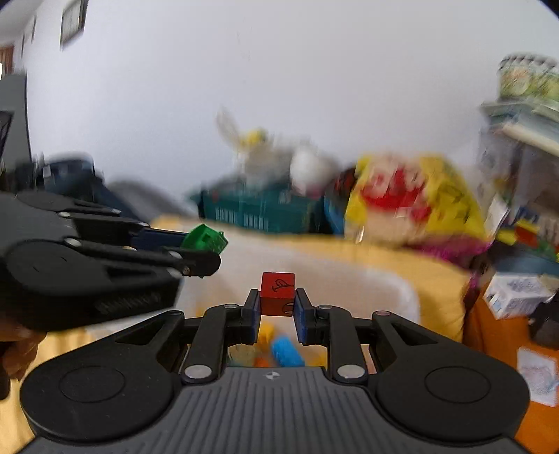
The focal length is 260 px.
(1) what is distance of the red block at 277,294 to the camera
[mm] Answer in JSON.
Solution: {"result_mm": 133}
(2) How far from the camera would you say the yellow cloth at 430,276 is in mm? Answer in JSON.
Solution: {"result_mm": 299}
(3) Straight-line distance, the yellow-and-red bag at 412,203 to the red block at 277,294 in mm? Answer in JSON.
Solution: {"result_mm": 307}
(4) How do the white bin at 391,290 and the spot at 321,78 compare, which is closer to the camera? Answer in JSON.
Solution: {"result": "white bin at 391,290"}
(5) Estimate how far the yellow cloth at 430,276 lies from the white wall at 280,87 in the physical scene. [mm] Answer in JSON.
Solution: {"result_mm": 527}
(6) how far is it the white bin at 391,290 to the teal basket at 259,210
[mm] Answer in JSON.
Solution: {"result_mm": 350}
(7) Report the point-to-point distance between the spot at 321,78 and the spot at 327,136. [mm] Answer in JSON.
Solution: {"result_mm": 142}
